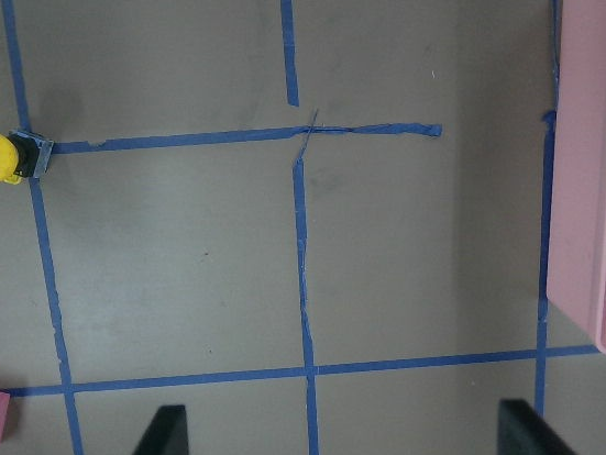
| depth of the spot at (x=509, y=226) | 49.2 centimetres |
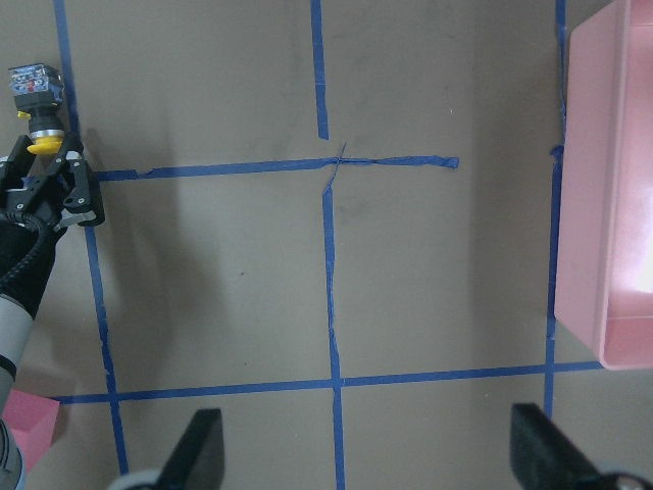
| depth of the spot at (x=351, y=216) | 48.5 centimetres |
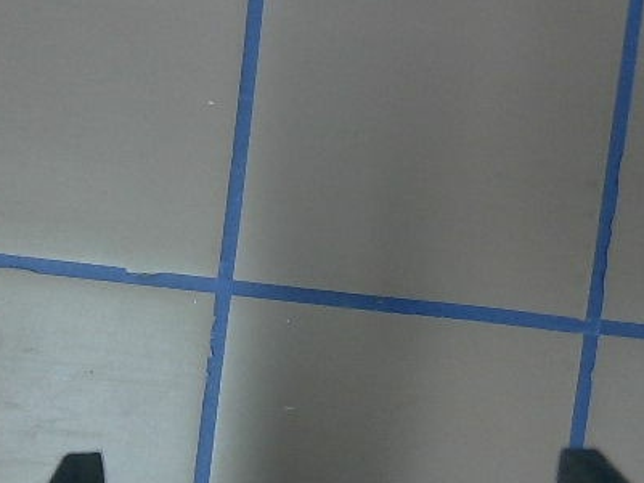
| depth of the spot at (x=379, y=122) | 48.5 centimetres |
